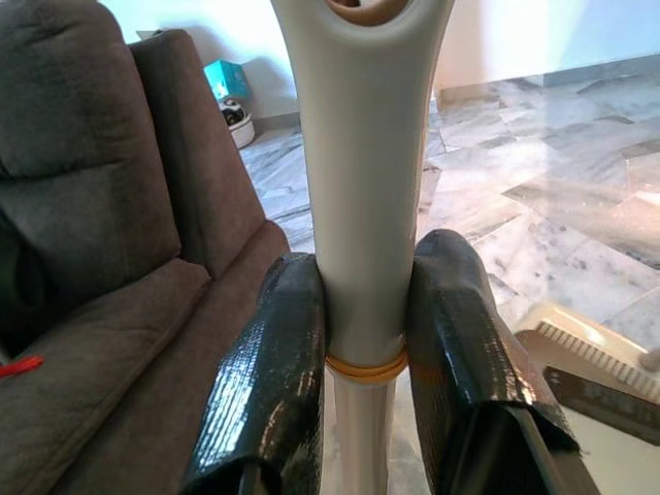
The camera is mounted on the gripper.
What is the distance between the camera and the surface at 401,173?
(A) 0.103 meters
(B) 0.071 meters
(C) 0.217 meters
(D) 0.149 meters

B

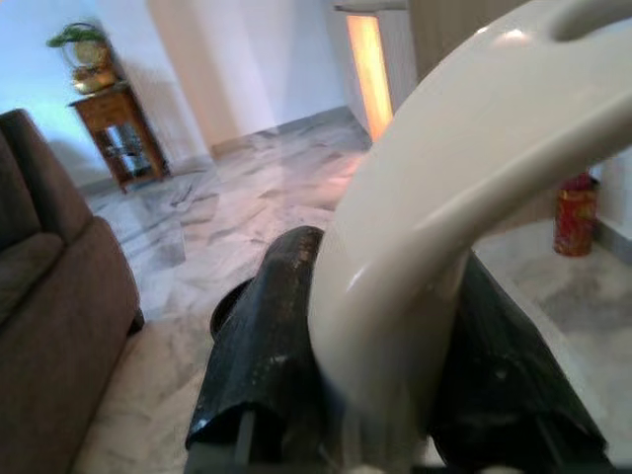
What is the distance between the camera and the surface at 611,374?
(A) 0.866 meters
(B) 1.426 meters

A

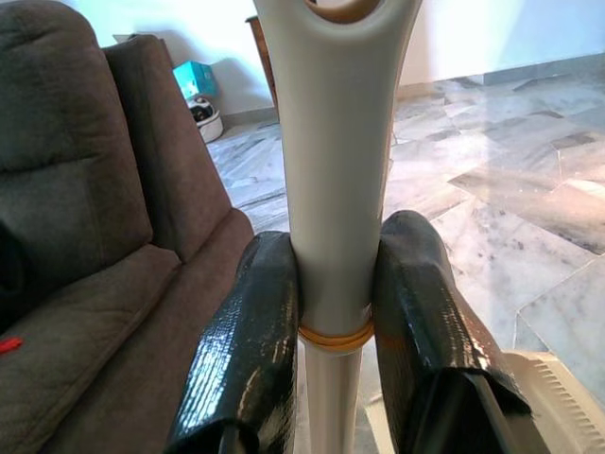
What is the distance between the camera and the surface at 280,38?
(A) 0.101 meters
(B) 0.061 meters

B

